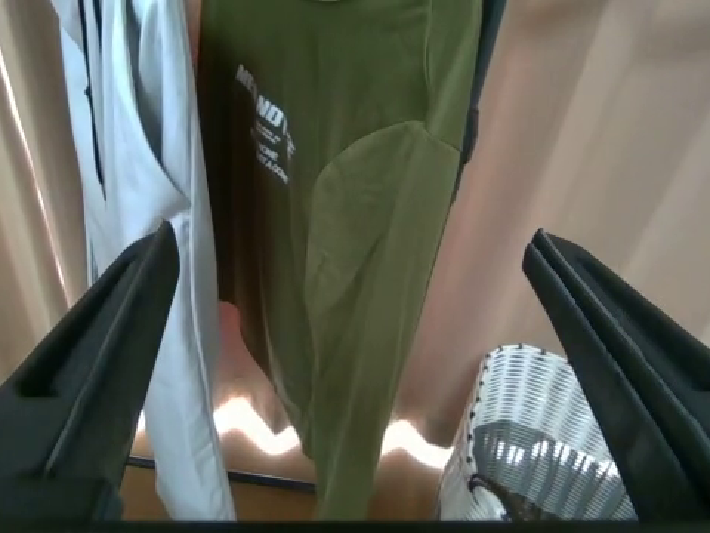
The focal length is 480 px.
- The spot at pixel (687, 55) nearer to the lens than the spot at pixel (697, 255)?
[a] Yes
[b] No
- [a] Yes
- What is the distance between the camera and the spot at pixel (506, 89)?
[a] 1.142 meters
[b] 0.620 meters
[c] 0.337 meters
[d] 0.183 meters
- [b] 0.620 meters
- I'm checking: the spot at pixel (692, 240) further than 1 meter from the camera?
[a] No
[b] Yes
- [a] No
- I'm checking: the spot at pixel (518, 79) further than 0.4 meters from the camera?
[a] Yes
[b] No
- [a] Yes
- which of the spot at pixel (648, 138) and the spot at pixel (479, 250) does the camera see from farther away
[a] the spot at pixel (648, 138)
[b] the spot at pixel (479, 250)
- [b] the spot at pixel (479, 250)
